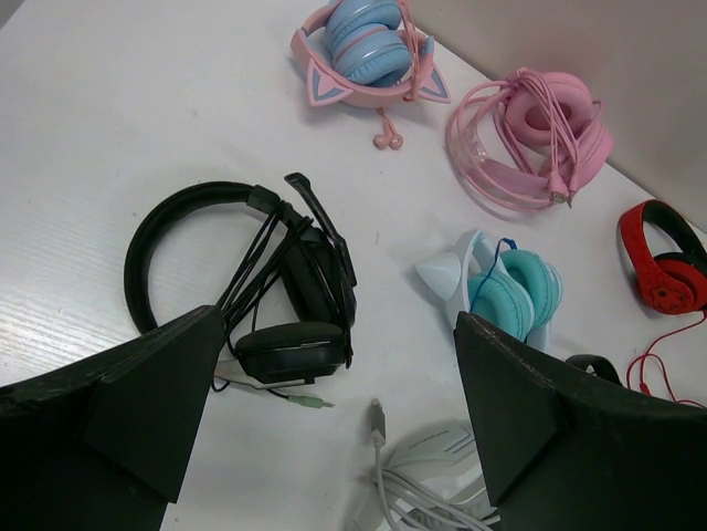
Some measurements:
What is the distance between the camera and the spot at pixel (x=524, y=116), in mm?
567 millimeters
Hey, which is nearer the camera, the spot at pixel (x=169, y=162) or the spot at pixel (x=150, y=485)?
the spot at pixel (x=150, y=485)
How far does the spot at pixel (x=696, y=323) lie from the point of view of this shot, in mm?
709 millimeters
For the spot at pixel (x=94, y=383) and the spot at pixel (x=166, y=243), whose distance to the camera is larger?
the spot at pixel (x=166, y=243)
